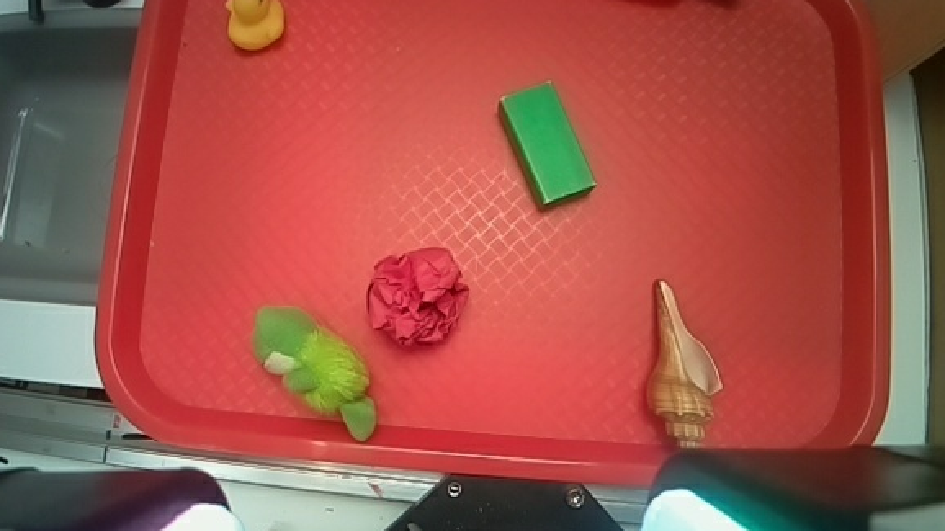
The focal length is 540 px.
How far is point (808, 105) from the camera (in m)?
0.29
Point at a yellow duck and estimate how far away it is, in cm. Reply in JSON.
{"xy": [257, 13], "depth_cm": 28.1}
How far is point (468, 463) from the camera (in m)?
0.26
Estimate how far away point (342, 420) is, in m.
0.28
